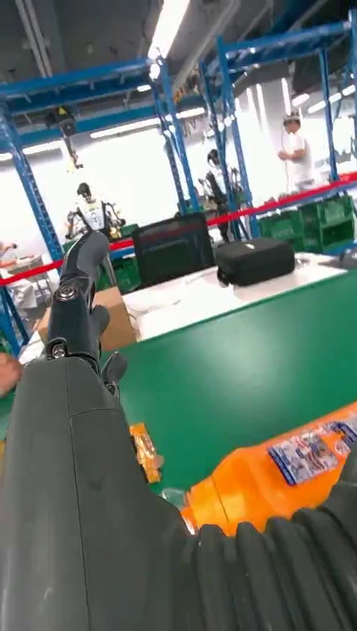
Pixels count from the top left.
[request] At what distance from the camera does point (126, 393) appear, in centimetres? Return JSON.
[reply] {"estimate_cm": 59.9}
